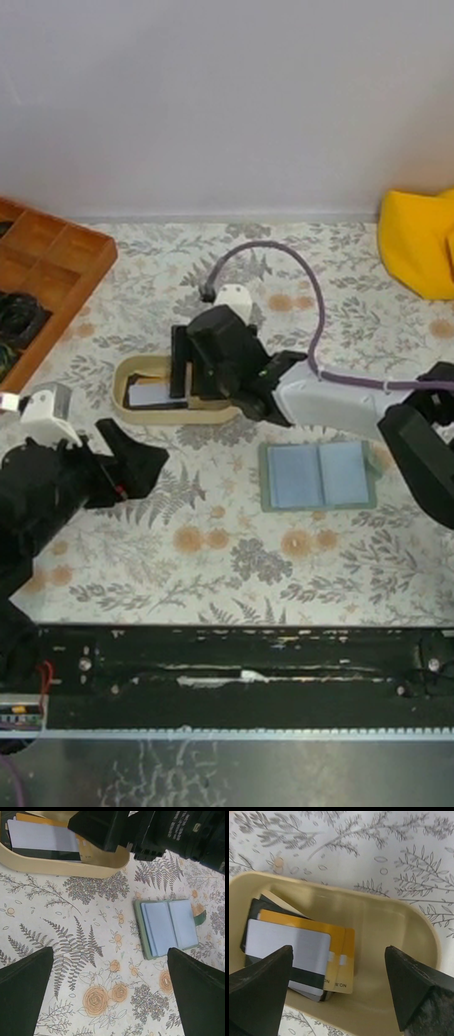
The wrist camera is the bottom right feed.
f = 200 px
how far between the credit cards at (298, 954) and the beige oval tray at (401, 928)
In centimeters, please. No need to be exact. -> 9 centimeters
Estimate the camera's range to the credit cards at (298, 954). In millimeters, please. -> 177 millimeters
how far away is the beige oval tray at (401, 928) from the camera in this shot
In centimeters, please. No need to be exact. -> 17 centimeters
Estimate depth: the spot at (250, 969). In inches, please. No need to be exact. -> 4 inches
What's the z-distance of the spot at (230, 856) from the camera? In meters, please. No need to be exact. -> 0.23 meters
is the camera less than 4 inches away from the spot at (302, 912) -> No
